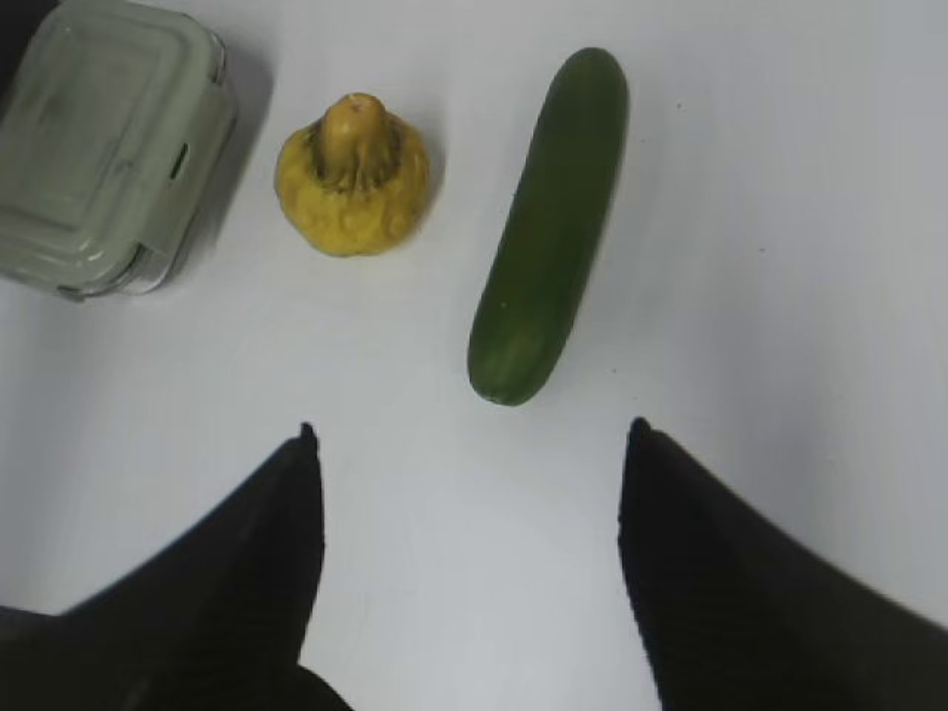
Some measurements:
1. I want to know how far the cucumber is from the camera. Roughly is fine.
13 inches
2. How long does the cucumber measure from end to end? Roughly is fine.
7 inches
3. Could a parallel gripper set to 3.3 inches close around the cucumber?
yes
